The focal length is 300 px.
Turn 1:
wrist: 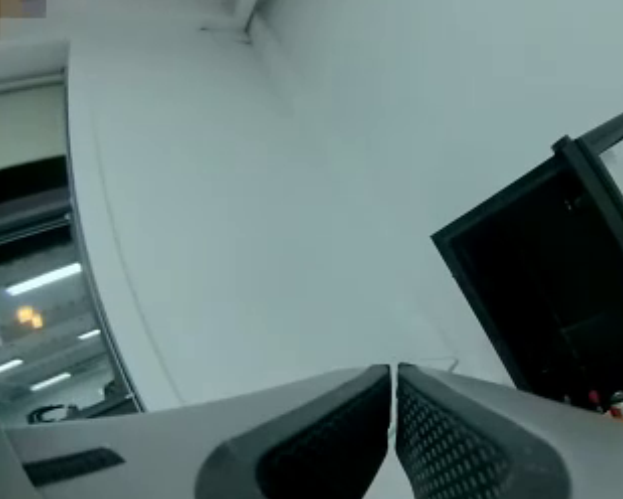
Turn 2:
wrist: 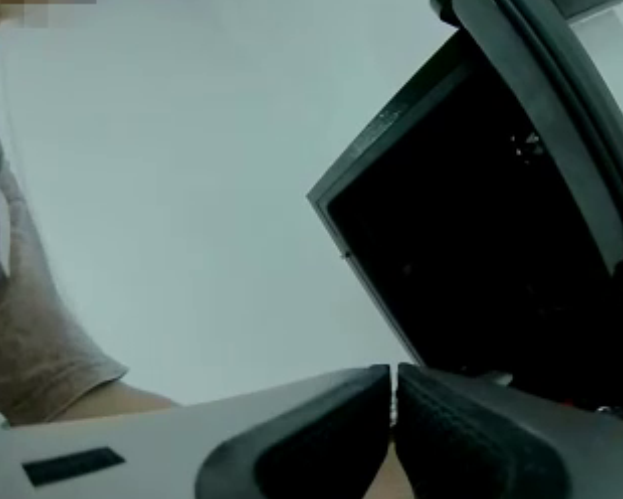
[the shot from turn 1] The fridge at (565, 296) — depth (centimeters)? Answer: 65.1 centimetres from the camera.
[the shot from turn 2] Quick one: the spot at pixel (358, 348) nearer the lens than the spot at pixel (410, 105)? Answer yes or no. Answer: no
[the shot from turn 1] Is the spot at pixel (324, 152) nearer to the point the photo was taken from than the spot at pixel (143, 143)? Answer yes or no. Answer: no
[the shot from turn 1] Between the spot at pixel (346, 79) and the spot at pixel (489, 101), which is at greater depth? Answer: The spot at pixel (346, 79), by depth.
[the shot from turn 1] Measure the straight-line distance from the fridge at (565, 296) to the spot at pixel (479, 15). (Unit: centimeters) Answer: Close to 92.6 centimetres.
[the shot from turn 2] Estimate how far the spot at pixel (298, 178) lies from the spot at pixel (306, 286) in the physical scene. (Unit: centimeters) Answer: It comes to 39.3 centimetres.
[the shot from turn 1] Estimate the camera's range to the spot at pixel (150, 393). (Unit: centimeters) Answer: Maybe 84.4 centimetres.
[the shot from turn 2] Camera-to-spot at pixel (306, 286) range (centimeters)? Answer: Its depth is about 107.0 centimetres.
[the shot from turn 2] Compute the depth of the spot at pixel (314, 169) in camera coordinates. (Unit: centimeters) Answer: About 107.4 centimetres.
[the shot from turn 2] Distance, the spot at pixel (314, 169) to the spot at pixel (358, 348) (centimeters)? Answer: About 66.2 centimetres, straight-line.
